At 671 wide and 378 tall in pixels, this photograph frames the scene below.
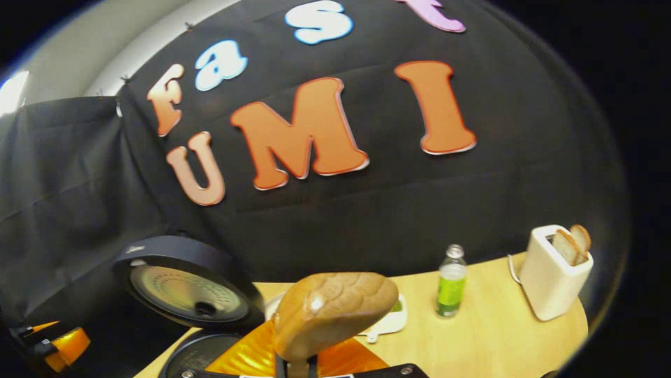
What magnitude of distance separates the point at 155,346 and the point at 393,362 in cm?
112.4

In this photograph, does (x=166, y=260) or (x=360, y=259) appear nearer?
(x=166, y=260)

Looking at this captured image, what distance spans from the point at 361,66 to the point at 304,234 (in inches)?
23.28

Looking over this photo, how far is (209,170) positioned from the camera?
69.2 cm

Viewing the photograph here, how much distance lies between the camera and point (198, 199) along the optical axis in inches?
29.36

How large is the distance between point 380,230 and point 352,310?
1.891ft

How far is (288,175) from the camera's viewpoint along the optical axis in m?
0.65

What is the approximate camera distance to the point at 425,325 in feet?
1.23

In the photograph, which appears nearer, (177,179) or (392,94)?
(392,94)

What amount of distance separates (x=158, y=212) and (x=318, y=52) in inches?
38.24

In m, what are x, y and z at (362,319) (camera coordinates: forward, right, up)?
(0.066, 0.012, -0.051)

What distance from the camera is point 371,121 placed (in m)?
0.55

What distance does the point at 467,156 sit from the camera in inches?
20.11

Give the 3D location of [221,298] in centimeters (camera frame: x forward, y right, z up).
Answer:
(25.1, -15.7, -17.6)

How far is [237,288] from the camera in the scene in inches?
8.53

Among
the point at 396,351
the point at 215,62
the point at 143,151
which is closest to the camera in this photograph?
the point at 396,351

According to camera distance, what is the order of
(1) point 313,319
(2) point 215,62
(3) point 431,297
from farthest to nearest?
(2) point 215,62 → (3) point 431,297 → (1) point 313,319

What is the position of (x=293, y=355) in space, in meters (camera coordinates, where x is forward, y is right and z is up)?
(0.071, -0.014, -0.082)

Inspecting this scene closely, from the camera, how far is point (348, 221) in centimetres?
64.0

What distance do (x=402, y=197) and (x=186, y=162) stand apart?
0.77 metres

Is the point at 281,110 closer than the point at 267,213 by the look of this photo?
Yes

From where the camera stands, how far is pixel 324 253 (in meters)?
0.69

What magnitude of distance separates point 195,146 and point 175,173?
0.696 ft
